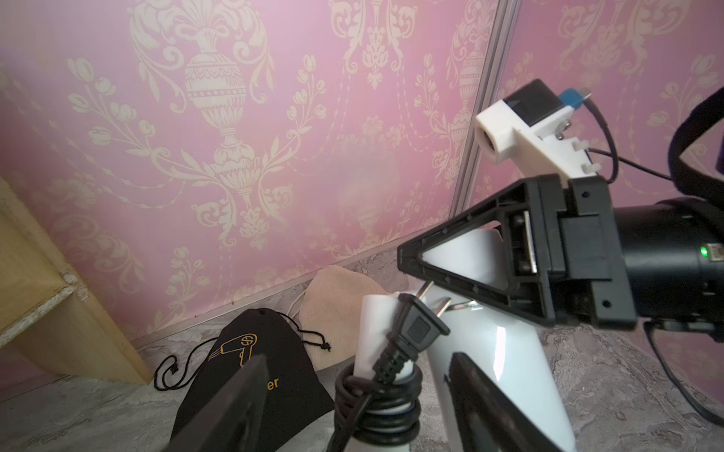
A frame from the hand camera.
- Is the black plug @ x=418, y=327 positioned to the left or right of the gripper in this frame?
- right
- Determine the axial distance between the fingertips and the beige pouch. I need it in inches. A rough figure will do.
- 13 inches
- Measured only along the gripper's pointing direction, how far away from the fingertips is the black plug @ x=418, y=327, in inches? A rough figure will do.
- 1 inch
